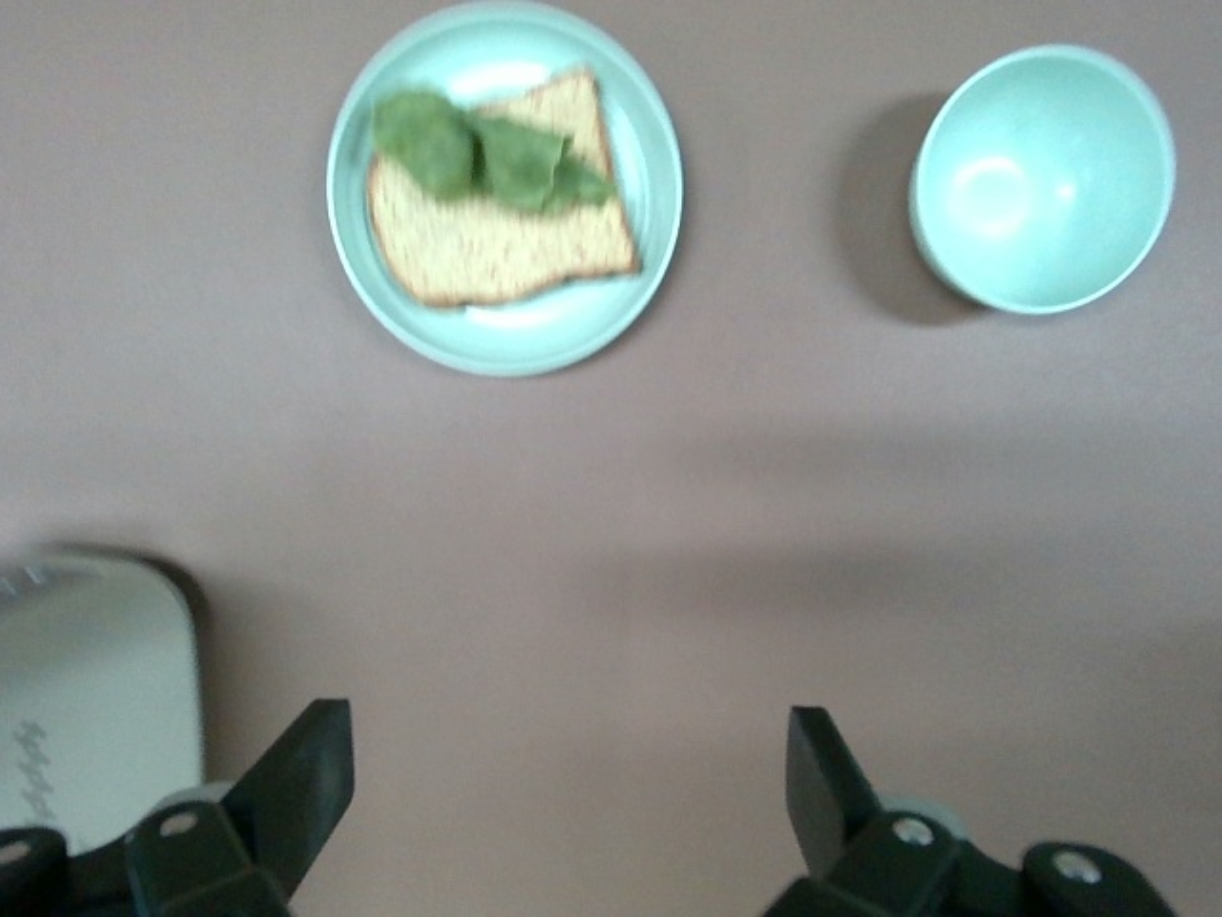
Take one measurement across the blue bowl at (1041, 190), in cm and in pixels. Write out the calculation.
Real size ~ 13.2 cm
Opposite edges: (934, 124), (1157, 236)
Size in pixels = sqrt((1157 - 934)**2 + (236 - 124)**2) = 250 px
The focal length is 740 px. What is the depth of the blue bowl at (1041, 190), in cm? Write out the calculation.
Depth = focal length * real size / size in pixels = 740 * 13.2 / 250 = 39.1 cm
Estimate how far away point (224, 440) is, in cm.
45.2
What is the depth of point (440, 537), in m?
0.460
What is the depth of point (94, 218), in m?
0.436
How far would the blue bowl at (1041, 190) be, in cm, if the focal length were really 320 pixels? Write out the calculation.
Depth = focal length * real size / size in pixels = 320 * 13.2 / 250 = 16.9 cm
